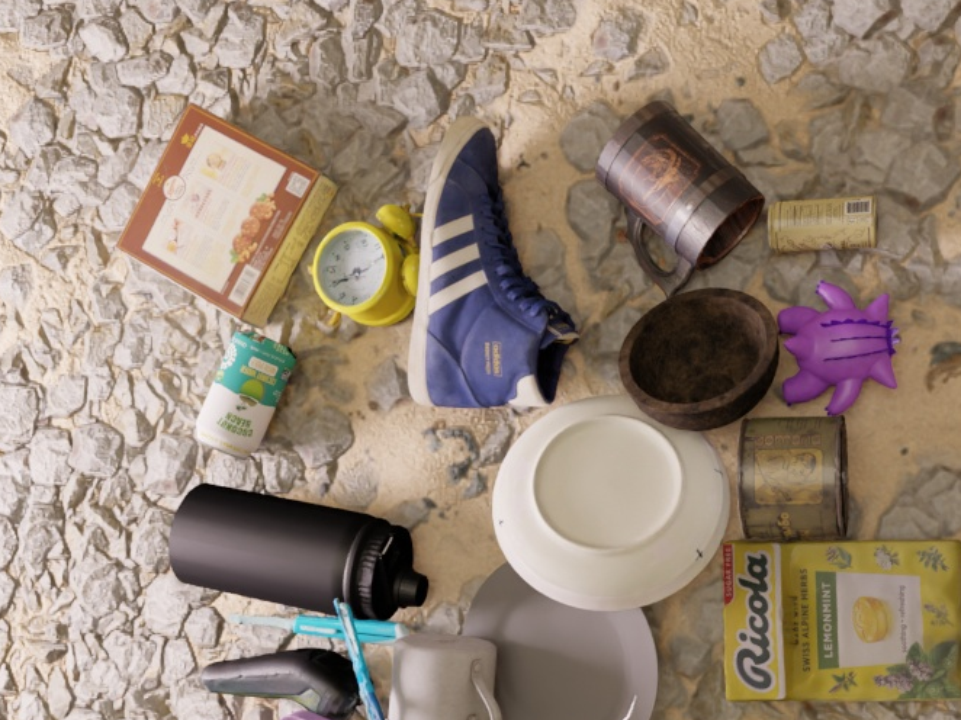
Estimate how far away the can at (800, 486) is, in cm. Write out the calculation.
Opposite edges: (791, 416), (791, 542)
Actual span: about 9.2 cm
Span in pixels = 542 - 416 = 126 px
Focal length: about 1330 px
Depth = focal length * actual span / span in pixels = 1330 * 9.2 / 126 = 97.1 cm
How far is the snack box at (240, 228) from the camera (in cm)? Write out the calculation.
Opposite edges: (150, 177), (302, 257)
Actual span: about 14.7 cm
Span in pixels = sqrt((302 - 150)^2 + (257 - 177)^2) = 172 px
Depth = focal length * actual span / span in pixels = 1330 * 14.7 / 172 = 113.7 cm
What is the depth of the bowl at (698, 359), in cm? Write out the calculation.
Opposite edges: (618, 357), (778, 357)
Actual span: about 12.1 cm
Span in pixels = 778 - 618 = 160 px
Depth = focal length * actual span / span in pixels = 1330 * 12.1 / 160 = 100.6 cm
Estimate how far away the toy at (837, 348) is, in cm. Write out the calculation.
Opposite edges: (830, 282), (830, 415)
Actual span: about 9.9 cm
Span in pixels = 415 - 282 = 133 px
Depth = focal length * actual span / span in pixels = 1330 * 9.9 / 133 = 99.0 cm
